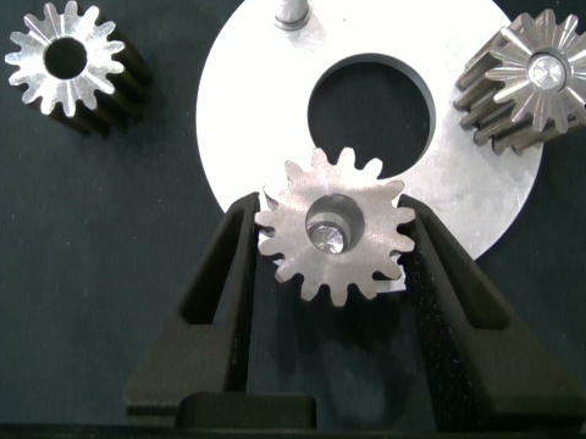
**How much distance separates the camera from pixel column 309, row 259?
1) 0.19 meters
2) 0.10 meters**
2) 0.10 meters

**closest to cam between the planetary gear at column 361, row 264 and pixel column 394, row 149?
1) pixel column 394, row 149
2) the planetary gear at column 361, row 264**
2) the planetary gear at column 361, row 264

**Judge whether pixel column 375, row 42 lies more than 0.25 meters away from the camera.
1) Yes
2) No**
2) No

**Depth estimate for pixel column 311, row 114, please.
1) 0.16 meters
2) 0.04 meters
3) 0.08 meters**
1) 0.16 meters

**which is nearer, pixel column 536, row 414 or pixel column 159, row 107
1) pixel column 536, row 414
2) pixel column 159, row 107**
1) pixel column 536, row 414

**the depth at pixel column 206, row 78?
1) 0.16 meters
2) 0.04 meters
3) 0.08 meters**
1) 0.16 meters

**How far would I have to move to get from pixel column 375, row 42 to pixel column 536, row 414 in a straight line?
1) 0.07 meters
2) 0.02 meters
3) 0.04 meters
4) 0.14 meters**
4) 0.14 meters

**How far off is the planetary gear at column 361, row 264 from pixel column 206, row 78?
1) 0.05 meters
2) 0.10 meters
3) 0.20 meters
4) 0.39 meters**
2) 0.10 meters

